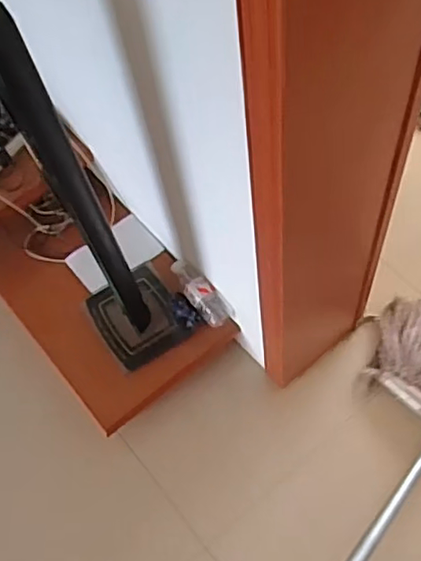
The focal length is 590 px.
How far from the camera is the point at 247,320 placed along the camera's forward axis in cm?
146.9

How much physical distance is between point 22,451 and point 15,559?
0.897 ft

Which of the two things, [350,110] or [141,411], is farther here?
[141,411]

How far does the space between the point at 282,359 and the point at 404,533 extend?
1.950ft

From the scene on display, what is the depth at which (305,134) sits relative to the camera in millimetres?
737

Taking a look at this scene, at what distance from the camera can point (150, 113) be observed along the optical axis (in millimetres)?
1022

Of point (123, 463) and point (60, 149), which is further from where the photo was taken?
point (123, 463)

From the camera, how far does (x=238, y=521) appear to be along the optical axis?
4.524 ft

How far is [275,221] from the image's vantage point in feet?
2.84

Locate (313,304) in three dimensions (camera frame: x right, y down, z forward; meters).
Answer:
(0.217, 0.053, 1.239)

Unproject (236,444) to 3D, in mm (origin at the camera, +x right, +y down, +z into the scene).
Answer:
(70, 438, 1535)

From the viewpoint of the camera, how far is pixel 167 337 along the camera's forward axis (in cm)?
151.4

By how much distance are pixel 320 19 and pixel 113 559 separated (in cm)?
132.5

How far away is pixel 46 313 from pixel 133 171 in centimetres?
44.6

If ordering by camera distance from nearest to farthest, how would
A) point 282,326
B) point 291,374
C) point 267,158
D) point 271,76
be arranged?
point 271,76 → point 267,158 → point 282,326 → point 291,374

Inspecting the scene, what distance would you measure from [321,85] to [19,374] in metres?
1.24

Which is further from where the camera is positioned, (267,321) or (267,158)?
(267,321)

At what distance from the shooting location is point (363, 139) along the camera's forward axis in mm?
872

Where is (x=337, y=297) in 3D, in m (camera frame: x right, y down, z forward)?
(0.281, 0.038, 1.297)

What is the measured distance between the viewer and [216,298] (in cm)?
145.9

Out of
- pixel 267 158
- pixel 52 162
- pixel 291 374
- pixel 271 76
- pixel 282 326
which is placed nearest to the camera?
pixel 271 76

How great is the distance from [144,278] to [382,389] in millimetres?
678

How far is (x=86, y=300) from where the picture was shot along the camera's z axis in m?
1.54
